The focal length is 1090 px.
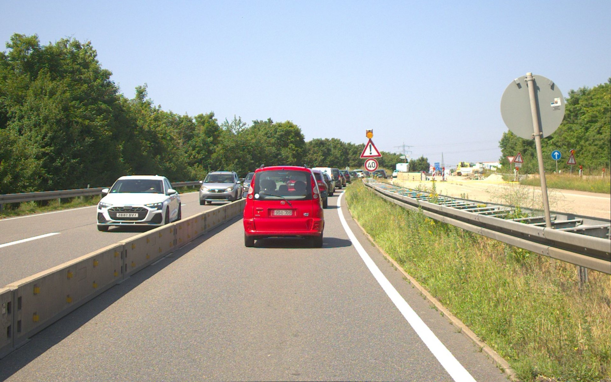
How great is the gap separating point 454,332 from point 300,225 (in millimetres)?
11035

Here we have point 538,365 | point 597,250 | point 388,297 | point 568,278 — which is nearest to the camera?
point 538,365

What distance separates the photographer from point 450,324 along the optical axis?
1115 cm

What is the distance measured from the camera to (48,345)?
9563 mm

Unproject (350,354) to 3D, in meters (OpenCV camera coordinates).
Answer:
(0.40, 1.41, 9.28)

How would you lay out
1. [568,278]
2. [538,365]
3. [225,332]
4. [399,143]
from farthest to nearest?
[399,143], [568,278], [225,332], [538,365]

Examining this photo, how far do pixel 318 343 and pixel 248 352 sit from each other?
88 cm

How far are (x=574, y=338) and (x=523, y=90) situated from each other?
471 cm

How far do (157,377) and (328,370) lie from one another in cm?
133

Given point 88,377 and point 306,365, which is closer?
point 88,377

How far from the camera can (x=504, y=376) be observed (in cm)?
822

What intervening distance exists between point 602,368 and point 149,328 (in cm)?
457

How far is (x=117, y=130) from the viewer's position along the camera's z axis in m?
60.2

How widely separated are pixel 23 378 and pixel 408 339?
12.2ft

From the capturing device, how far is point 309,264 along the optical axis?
60.2 ft

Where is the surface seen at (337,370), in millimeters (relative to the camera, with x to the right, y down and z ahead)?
(262, 1419, 8514)

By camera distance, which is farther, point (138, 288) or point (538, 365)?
point (138, 288)

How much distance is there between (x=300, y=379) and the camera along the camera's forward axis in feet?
27.0

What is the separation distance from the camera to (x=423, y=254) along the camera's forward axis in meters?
17.1

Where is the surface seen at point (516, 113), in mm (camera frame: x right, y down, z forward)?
(2444, -835, 12528)

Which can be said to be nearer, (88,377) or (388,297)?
(88,377)

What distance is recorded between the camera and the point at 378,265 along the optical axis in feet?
58.9

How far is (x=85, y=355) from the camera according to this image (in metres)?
9.07
